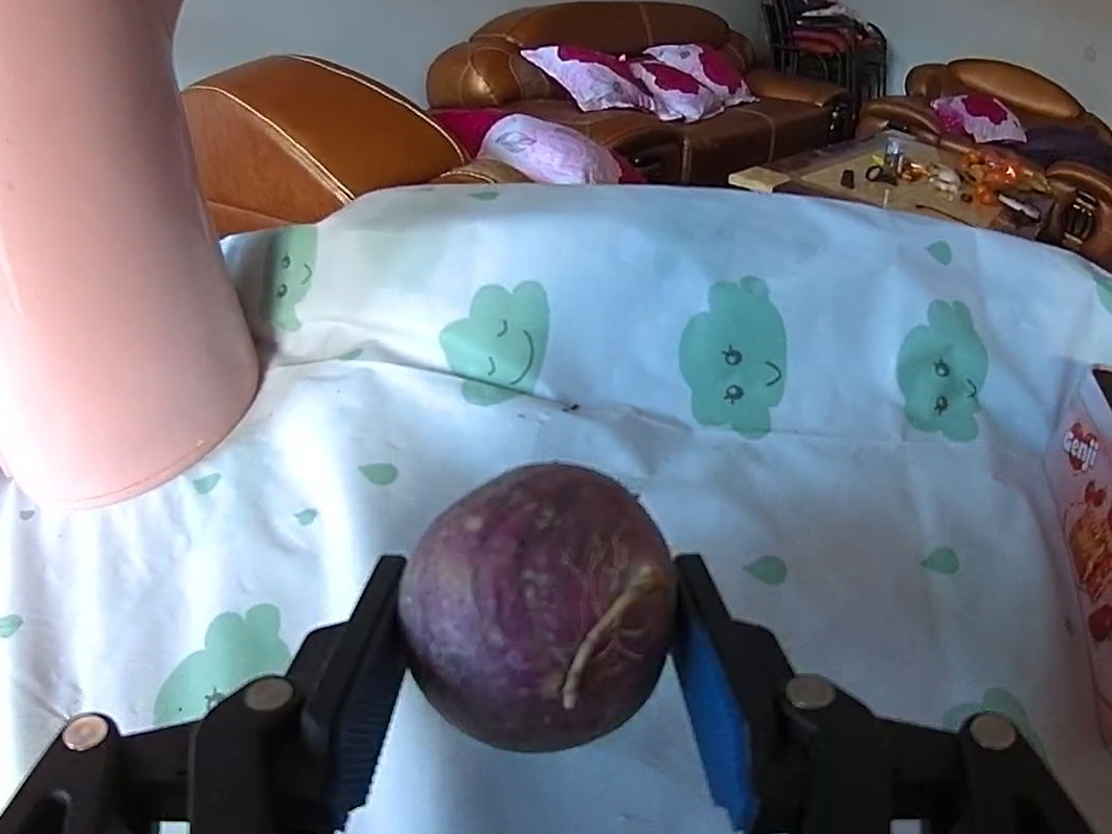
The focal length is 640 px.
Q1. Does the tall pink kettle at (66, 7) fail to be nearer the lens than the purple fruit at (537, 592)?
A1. yes

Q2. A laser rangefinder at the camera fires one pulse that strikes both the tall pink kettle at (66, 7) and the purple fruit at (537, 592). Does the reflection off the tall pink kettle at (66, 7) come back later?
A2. yes

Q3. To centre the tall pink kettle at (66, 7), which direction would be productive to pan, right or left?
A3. left

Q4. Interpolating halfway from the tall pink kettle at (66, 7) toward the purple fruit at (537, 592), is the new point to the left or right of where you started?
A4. right

